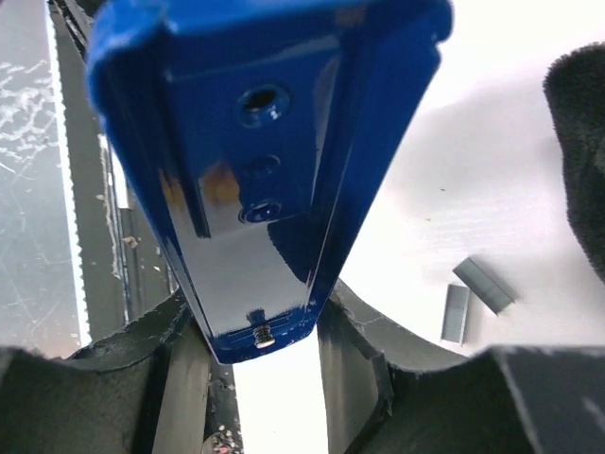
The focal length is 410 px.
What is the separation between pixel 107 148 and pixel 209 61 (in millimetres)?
365

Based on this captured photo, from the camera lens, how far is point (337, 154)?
0.061 meters

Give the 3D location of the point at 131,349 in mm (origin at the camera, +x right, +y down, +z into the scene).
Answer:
(-32, 23, 74)

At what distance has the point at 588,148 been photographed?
165 millimetres

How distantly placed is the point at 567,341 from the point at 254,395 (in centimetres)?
21.3

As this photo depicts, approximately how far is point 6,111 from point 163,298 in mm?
280

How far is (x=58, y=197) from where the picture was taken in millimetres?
386

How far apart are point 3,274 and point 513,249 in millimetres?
484

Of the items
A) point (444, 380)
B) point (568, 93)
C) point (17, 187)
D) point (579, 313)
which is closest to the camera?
point (444, 380)

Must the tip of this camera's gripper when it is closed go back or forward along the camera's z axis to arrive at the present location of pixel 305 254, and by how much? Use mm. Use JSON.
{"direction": "back", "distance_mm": 65}

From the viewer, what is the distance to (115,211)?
1.178 feet

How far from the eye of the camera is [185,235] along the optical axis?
6.7cm

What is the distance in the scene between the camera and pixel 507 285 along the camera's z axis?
0.254 meters

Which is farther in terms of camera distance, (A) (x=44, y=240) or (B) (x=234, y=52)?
(A) (x=44, y=240)

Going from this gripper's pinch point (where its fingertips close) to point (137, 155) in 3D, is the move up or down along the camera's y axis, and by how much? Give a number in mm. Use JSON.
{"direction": "up", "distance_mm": 26}

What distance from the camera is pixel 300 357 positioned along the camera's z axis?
303 millimetres

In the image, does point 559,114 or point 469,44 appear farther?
point 469,44

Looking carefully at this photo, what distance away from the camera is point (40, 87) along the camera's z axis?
1.285 ft

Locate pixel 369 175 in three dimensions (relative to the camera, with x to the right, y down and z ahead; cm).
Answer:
(1.0, -0.8, 6.5)

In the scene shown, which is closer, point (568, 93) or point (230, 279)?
point (230, 279)

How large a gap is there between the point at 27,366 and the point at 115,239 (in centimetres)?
36.0

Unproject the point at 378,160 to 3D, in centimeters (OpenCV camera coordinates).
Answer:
(1.1, -1.0, 6.2)

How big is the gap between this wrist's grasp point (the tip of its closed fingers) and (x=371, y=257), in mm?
147

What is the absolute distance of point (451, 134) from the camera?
263 millimetres

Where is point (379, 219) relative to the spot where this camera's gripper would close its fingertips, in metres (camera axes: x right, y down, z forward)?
(0.065, -0.022, 0.131)

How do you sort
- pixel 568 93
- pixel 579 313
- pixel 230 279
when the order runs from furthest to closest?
pixel 579 313 → pixel 568 93 → pixel 230 279

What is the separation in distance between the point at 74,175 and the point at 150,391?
0.397 metres
